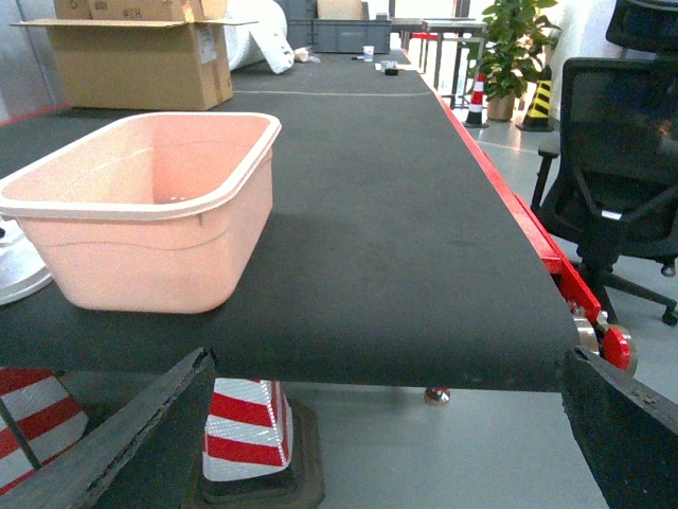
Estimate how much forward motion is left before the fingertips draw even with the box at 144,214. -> 26.2 centimeters.
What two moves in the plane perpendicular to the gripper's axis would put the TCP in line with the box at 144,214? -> 18.9 centimeters left, 7.8 centimeters down.
